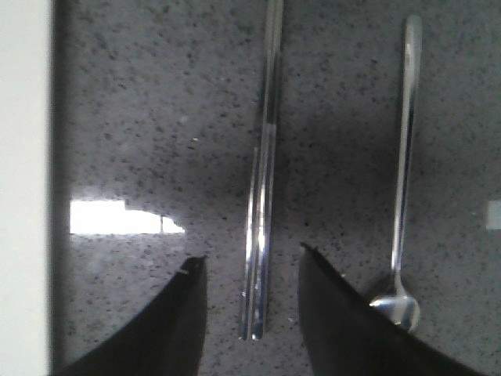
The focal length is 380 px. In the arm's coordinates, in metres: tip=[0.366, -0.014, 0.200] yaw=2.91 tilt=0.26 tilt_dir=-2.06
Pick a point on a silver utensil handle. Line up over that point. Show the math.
Silver utensil handle: at (412, 23)
Spot straight below the gripper: (244, 222)
Gap right in the picture ≈ 0.087 m
Gap up in the picture ≈ 0.100 m
Picture right, in the arm's axes = (cos(yaw), sin(yaw)) = (cos(2.91), sin(2.91)) = (-0.973, 0.230)
Picture up, in the arm's axes = (-sin(yaw), cos(yaw)) = (-0.230, -0.973)
Move = gap right × picture right + gap up × picture up = 0.087 × (-0.973, 0.230) + 0.100 × (-0.230, -0.973) = (-0.108, -0.077) m
Goal = tip + move = (0.366, -0.014) + (-0.108, -0.077) = (0.258, -0.091) m
Distance to move = √((-0.108)² + (-0.077)²) = 0.133 m
Lined up before the move (within 0.02 m)? 0.133 ≥ 0.02, so no
